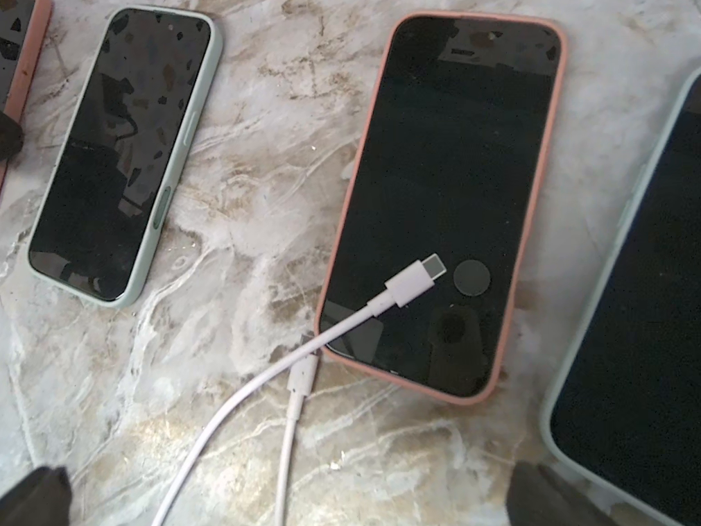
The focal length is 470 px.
### Calculate the tool-frame translation, excluding approach, that aligns the gripper with the pink-cased phone at pixel (478,16). Report lengths in cm. Digits only. Count right and up as positive.
[7.7, 7.2]

### Estimate how much forward motion is left before the fingertips draw level with the pink-cased phone at pixel (478,16). Report lengths in cm. Digits only.
15.6

